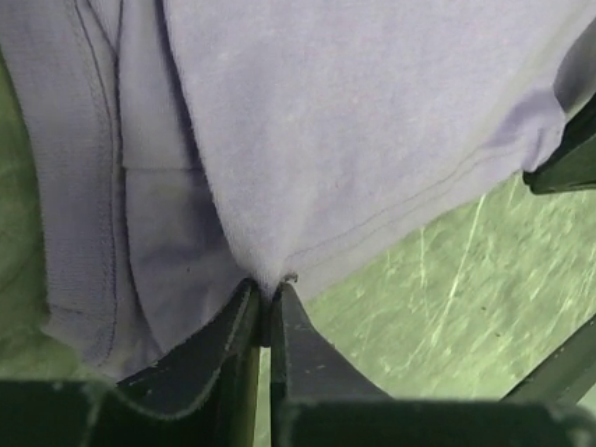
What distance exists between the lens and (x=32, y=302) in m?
0.142

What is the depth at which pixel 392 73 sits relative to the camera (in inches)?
6.97

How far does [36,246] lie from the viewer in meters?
0.137

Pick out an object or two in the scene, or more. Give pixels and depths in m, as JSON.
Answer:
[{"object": "lavender hem", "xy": [306, 99], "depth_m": 0.161}]

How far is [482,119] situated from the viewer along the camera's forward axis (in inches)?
8.00

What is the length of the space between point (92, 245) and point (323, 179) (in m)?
0.070

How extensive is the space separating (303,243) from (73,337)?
0.235 ft

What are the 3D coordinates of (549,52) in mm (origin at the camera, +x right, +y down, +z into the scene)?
(102, -70, 223)

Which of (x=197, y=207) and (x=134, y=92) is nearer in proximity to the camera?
(x=134, y=92)

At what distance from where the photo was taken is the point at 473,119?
0.657 ft

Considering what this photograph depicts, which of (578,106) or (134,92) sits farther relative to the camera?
(578,106)

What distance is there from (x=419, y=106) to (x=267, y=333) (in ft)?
0.367

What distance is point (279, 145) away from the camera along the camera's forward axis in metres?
0.157

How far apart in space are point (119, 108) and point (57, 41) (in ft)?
0.067

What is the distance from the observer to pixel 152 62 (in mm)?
131

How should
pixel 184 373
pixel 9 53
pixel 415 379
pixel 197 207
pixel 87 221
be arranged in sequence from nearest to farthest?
pixel 184 373
pixel 9 53
pixel 87 221
pixel 197 207
pixel 415 379

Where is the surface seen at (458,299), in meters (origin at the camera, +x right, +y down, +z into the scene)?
(0.089, 0.042, 0.303)

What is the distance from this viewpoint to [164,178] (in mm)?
146
